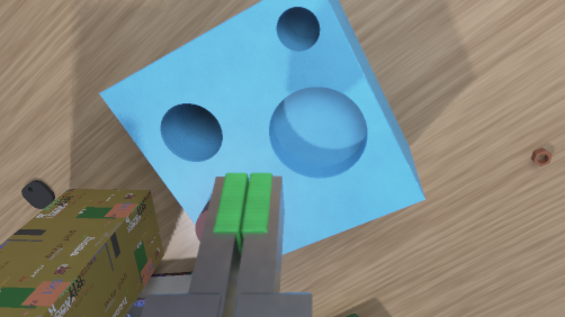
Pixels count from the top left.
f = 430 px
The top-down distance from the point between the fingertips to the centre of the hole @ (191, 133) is 4.0 cm.
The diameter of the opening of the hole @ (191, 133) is 3.1 cm.
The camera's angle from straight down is 27°.
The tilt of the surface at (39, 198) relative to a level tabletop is 0°.
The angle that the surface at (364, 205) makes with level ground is 0°.
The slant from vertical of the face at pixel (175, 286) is 0°.
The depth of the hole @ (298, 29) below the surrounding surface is 3.3 cm.
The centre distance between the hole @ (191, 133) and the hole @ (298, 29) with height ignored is 7.3 cm.
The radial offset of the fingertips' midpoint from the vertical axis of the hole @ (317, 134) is 2.3 cm.
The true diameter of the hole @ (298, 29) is 1.9 cm.
